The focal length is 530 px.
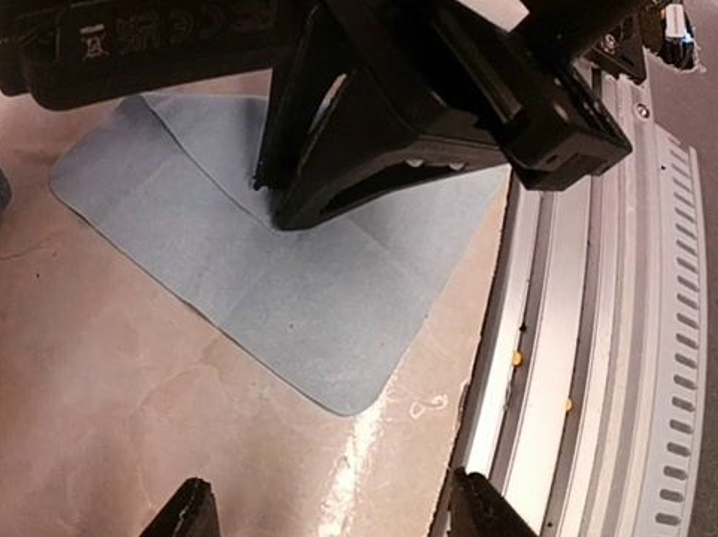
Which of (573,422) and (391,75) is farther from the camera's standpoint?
(573,422)

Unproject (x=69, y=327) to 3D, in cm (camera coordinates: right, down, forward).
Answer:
(-9.1, 2.0, 14.8)

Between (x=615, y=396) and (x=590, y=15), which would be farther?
(x=615, y=396)

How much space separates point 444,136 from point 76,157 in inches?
5.23

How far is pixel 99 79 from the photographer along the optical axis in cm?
6.9

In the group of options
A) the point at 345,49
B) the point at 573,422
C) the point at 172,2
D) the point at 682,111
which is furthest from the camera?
the point at 682,111

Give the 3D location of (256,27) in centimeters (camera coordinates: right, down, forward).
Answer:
(-1.6, -3.8, 7.6)

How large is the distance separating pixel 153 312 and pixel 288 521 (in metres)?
0.08

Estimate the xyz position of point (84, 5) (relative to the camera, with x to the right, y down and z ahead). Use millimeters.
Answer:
(-37, -35, 58)

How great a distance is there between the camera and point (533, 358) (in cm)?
19.8

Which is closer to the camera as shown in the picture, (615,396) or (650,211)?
(615,396)

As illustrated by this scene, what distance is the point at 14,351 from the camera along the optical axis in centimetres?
13.9

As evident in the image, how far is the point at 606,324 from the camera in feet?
0.71

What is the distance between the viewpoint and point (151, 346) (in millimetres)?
155

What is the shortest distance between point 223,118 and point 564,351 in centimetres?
16.4

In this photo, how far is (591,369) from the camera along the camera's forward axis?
8.08 inches

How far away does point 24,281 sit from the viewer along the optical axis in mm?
147

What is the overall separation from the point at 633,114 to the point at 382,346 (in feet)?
0.71

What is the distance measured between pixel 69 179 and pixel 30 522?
115mm

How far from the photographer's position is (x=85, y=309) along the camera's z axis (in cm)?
15.2

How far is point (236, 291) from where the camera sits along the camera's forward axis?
170mm

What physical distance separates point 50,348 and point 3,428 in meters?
0.03

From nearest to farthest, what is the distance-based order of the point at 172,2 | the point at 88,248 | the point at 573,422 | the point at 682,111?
1. the point at 172,2
2. the point at 88,248
3. the point at 573,422
4. the point at 682,111
